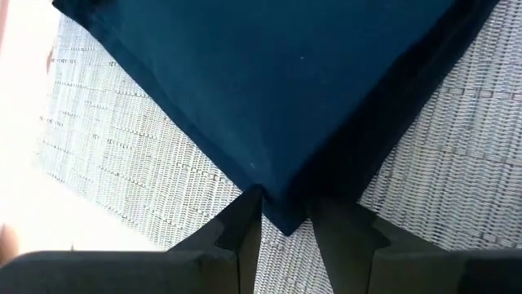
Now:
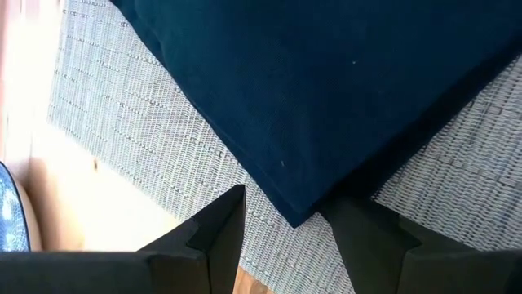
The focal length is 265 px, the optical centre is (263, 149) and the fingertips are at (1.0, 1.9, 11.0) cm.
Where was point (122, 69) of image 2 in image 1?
[110, 105]
